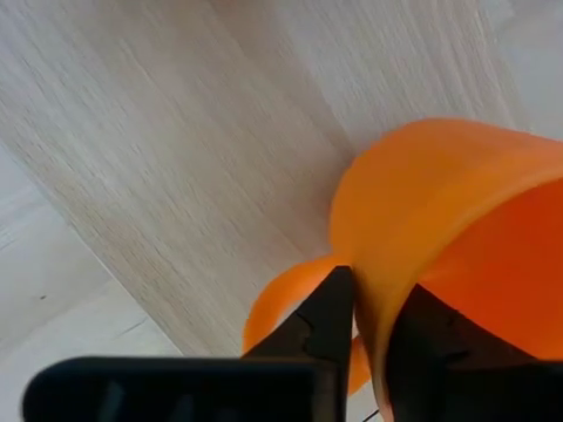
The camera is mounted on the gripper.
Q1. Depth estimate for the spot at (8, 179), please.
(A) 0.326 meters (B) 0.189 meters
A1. (B)

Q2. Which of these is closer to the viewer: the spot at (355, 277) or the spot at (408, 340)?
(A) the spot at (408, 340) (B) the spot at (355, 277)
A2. (A)

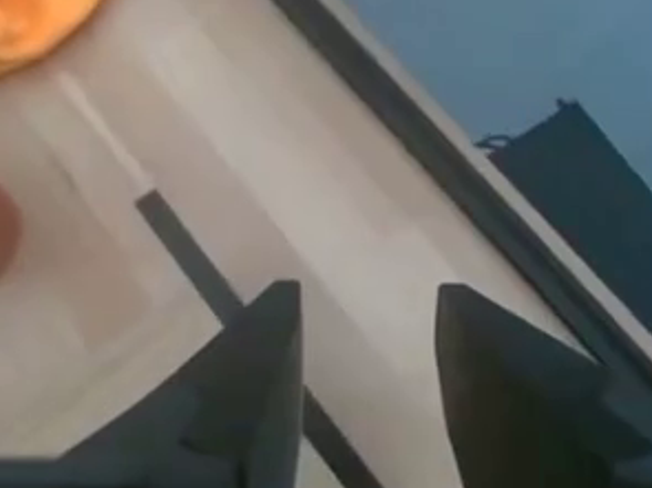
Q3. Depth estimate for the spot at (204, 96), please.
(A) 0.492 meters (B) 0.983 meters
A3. (A)

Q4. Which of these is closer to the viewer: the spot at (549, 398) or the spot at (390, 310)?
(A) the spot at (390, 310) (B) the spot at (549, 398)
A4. (B)

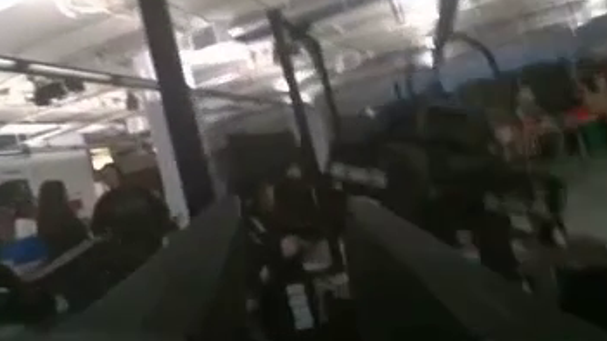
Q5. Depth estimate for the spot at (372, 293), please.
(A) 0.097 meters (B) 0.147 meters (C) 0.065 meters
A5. (A)

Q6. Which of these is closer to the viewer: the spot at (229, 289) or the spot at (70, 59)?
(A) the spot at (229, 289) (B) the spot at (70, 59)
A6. (A)

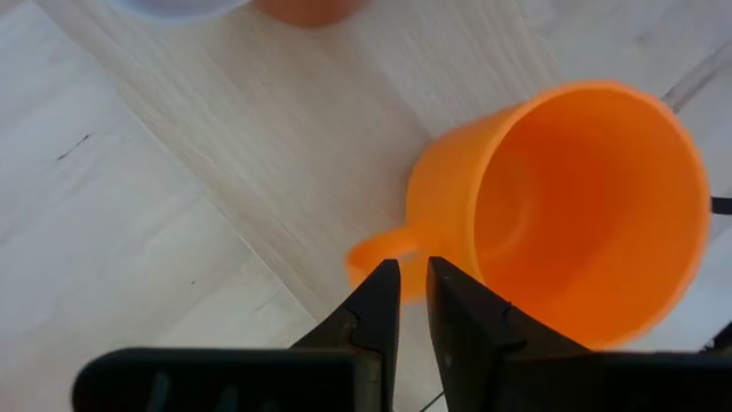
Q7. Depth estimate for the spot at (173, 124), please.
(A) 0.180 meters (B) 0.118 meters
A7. (A)

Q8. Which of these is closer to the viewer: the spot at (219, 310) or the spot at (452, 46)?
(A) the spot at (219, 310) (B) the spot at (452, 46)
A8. (B)

